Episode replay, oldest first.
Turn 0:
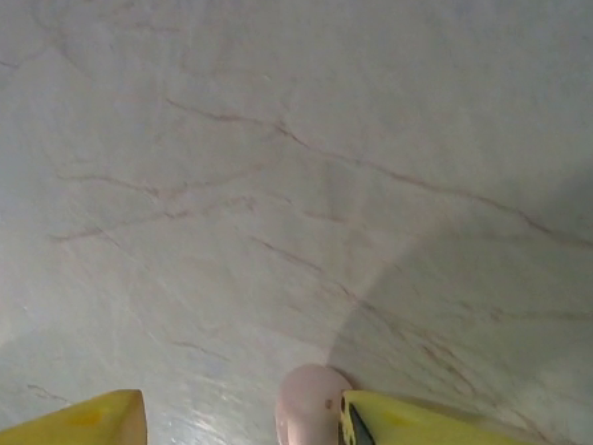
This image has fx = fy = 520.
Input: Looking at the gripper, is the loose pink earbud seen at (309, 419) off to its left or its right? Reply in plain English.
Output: Right!
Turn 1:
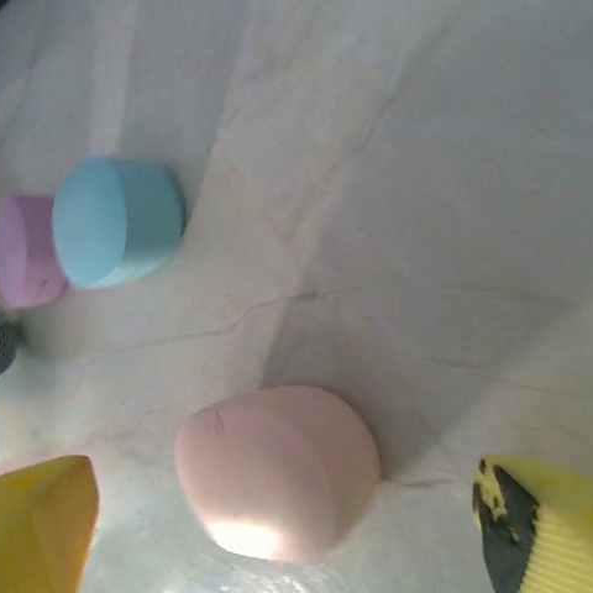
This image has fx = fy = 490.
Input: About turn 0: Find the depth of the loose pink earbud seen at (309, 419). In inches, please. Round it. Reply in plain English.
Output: Depth: 4 inches.
